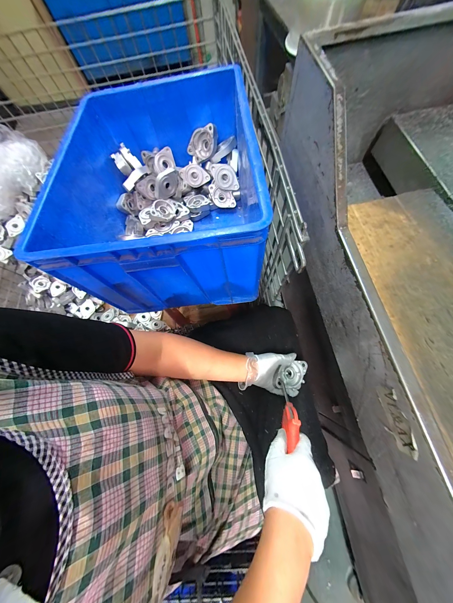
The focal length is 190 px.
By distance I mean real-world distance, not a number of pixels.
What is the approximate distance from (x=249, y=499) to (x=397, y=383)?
1.251 ft

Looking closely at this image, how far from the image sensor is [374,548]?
1.772 ft

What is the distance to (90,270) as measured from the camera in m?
0.345

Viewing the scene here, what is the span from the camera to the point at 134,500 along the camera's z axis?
17.2 cm

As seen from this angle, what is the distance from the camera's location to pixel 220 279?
42.6 centimetres

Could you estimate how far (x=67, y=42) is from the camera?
2.459 feet

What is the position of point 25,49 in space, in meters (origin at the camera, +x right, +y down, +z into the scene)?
(-0.662, -0.833, 0.627)

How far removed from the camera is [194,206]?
2.112 feet

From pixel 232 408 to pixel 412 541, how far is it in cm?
30.1

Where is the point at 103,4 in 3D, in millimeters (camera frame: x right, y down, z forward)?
(-405, -975, 624)

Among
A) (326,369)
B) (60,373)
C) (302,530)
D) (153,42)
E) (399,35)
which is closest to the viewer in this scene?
(60,373)

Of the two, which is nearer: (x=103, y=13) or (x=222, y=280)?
(x=222, y=280)

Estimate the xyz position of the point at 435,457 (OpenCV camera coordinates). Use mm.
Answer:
(221, 165, 201)

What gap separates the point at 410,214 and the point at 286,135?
310 mm

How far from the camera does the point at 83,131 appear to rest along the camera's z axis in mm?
489

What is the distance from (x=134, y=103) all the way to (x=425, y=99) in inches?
28.14

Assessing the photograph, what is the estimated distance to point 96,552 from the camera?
135 millimetres

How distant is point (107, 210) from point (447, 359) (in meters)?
0.798

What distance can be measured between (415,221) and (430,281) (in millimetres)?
113

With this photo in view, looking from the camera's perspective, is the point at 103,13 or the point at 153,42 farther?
the point at 153,42

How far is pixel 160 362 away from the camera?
0.350 meters

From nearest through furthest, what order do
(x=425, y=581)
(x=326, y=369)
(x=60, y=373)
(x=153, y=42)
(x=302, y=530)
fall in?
(x=60, y=373) < (x=302, y=530) < (x=425, y=581) < (x=326, y=369) < (x=153, y=42)

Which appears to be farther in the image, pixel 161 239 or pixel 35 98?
pixel 35 98
